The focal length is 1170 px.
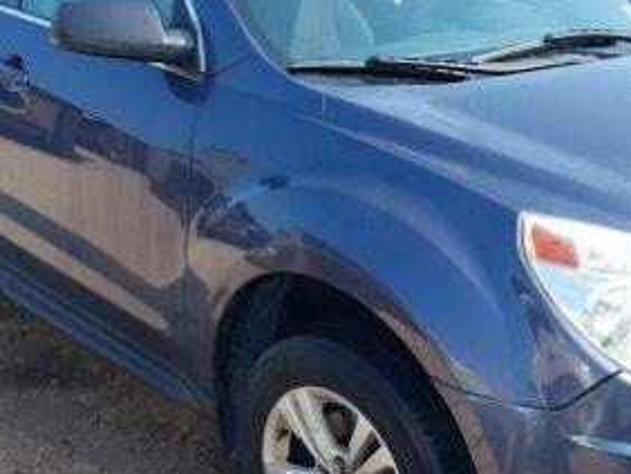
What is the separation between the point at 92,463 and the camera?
371 cm

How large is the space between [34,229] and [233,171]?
114 centimetres

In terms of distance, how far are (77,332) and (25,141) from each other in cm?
61

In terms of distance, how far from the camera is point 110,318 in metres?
3.55

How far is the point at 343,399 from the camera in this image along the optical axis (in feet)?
8.58

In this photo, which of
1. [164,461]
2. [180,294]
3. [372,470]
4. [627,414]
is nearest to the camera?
[627,414]

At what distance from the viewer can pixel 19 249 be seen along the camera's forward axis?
13.0 feet

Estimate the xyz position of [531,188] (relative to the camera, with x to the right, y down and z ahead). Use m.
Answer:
(0.45, -0.10, 2.42)

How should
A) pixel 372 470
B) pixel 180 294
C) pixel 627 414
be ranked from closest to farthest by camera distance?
pixel 627 414 < pixel 372 470 < pixel 180 294

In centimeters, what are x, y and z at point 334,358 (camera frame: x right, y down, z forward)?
(4, 27, 261)

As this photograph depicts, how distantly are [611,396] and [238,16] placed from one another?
145 cm

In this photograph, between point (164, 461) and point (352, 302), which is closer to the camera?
point (352, 302)

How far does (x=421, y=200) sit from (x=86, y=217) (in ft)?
4.42

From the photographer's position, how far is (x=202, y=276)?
9.89 ft

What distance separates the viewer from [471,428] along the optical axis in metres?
2.33

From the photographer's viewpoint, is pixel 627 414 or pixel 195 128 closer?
pixel 627 414

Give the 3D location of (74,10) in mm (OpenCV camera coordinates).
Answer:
(-610, -577, 3037)

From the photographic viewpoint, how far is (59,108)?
3496 millimetres

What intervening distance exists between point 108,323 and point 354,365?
124 cm

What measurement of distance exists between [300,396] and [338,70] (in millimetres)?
831

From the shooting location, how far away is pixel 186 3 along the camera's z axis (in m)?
3.14

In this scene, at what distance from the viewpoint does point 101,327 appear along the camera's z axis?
3626 mm

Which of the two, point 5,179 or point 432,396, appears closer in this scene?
point 432,396
